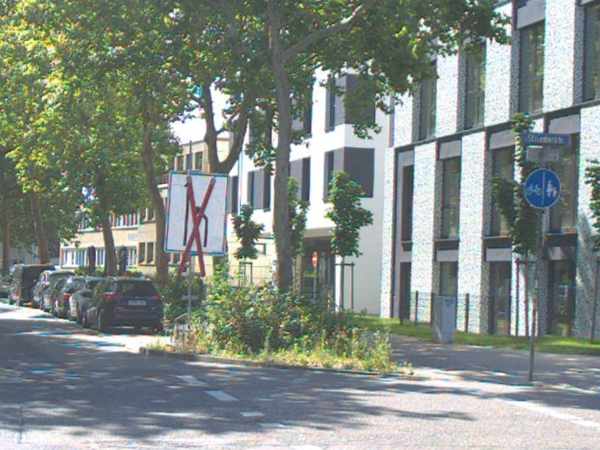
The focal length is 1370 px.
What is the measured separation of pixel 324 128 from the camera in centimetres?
6324

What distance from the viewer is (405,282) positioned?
5396cm

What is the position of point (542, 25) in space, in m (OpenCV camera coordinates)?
(7.32, -5.77, 43.36)

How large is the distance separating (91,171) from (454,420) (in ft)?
136

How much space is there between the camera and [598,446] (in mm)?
13848

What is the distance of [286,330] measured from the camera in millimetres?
26135

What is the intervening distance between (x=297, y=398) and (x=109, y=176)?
136ft

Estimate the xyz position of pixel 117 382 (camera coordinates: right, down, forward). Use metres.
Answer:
(-2.65, 2.20, 19.78)

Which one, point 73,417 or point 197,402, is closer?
point 73,417

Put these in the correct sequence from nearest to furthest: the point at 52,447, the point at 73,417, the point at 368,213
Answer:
the point at 52,447
the point at 73,417
the point at 368,213

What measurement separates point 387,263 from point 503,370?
3114 cm

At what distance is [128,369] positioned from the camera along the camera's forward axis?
22569mm

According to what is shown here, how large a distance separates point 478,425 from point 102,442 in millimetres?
4457

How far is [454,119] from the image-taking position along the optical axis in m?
49.4

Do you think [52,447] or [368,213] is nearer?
[52,447]

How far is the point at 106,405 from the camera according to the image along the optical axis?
53.4 feet

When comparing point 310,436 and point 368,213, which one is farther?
point 368,213

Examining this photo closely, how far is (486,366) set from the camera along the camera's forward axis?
24492mm

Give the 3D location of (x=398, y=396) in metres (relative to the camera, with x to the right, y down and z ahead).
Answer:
(1.29, 2.16, 18.33)

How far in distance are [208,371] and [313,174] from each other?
4200cm

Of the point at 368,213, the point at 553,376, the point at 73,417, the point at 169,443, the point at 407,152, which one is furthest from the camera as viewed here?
the point at 368,213

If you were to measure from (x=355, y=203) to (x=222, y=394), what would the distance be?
31.9m

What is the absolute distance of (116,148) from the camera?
178 ft
